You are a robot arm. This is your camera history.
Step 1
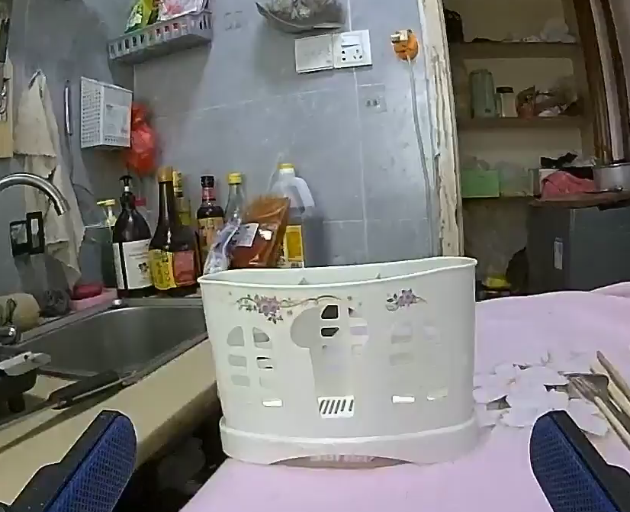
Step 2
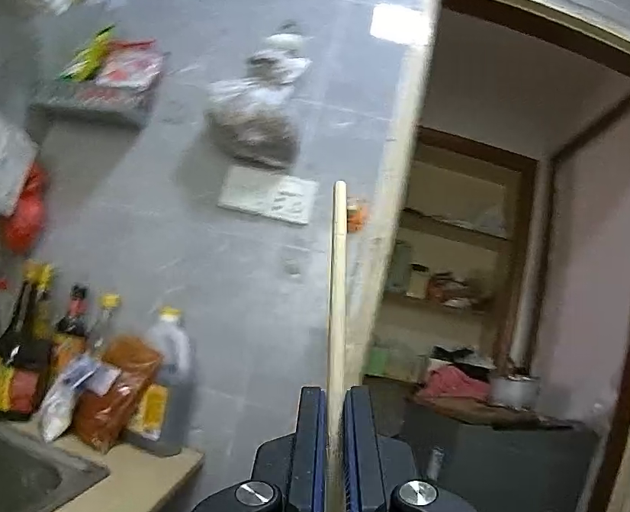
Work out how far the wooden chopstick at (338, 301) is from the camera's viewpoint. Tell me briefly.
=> Its depth is about 14.4 cm.
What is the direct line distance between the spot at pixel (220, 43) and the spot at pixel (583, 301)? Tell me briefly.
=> That's roughly 148.4 cm.
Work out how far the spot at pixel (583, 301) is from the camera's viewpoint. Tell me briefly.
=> I'd estimate 153.2 cm.
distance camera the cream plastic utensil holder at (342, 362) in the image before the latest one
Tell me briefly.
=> About 28.2 cm.
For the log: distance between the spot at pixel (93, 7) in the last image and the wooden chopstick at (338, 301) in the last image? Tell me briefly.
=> It's about 112.3 cm.
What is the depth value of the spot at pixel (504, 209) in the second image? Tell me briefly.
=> Maybe 224.0 cm.
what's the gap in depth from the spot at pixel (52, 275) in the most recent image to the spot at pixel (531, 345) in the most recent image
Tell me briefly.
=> 103.8 cm farther.
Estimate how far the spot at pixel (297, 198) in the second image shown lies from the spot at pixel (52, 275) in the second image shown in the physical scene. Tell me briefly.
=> 53.0 cm or so.
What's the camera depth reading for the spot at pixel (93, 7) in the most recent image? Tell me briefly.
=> 91.5 cm.
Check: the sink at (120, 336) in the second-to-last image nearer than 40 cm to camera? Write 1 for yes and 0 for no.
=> 0
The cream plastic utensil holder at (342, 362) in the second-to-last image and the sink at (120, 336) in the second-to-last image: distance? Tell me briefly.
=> ~70.6 cm
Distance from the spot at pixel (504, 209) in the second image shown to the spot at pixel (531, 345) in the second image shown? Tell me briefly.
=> I'd say 72.1 cm.
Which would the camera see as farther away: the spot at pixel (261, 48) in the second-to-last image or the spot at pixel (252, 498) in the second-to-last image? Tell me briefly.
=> The spot at pixel (261, 48) in the second-to-last image, I'd say.
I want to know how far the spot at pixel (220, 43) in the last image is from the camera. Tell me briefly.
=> Looks like 94.5 cm.
